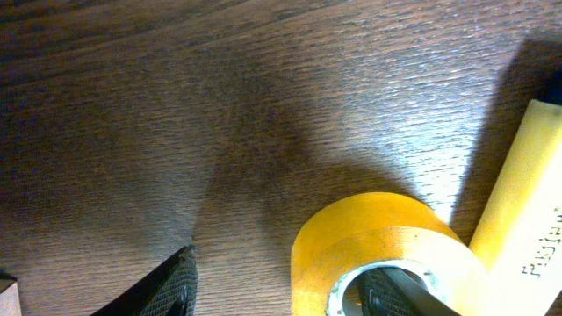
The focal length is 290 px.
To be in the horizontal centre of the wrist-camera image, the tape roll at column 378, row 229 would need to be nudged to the left.
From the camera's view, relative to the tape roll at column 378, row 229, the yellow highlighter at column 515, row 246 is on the right.
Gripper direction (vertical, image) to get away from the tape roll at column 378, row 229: down.
